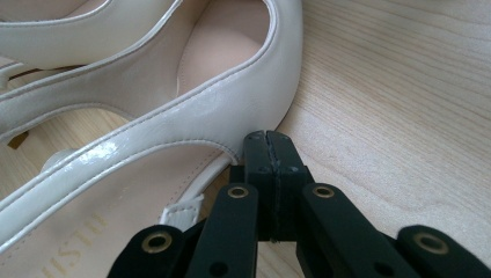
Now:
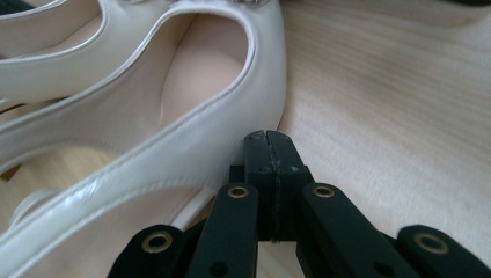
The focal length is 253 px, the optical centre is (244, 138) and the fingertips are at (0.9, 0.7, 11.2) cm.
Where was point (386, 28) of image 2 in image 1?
[378, 1]
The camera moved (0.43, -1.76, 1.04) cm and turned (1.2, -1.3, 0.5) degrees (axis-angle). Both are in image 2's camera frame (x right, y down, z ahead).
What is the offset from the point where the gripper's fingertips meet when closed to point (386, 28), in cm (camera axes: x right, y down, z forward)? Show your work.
In image 1: (378, 1)
Lens distortion: small
With the camera's turn undone = (378, 1) rotated by (-1.2, 1.3, -0.5) degrees = (383, 5)
Disparity in y = 5 − 28 = -23 px
Pixels from centre = 5 − 138 = -133 px
Depth = (focal length × move down − pixels from centre × move ahead) / disparity = (253 × (-1.76) − (-133) × 1.04) / (-23) = (-445.28 − (-138.32)) / (-23) = -306.96 / (-23) = 13.3 cm
Right of the camera = (x − centre x) × depth / focal length = (386 − 244) × 13.3 / 253 = 7.5 cm
Down from the camera = (y − centre y) × depth / focal length = (28 − 138) × 13.3 / 253 = -5.8 cm
From the fingertips = (right, down, depth) − fingertips = (7.5, -5.8, 13.3) − (0.9, 0.7, 11.2) = (6.6, -6.5, 2.1) cm
Is that point where the fingertips would close? no
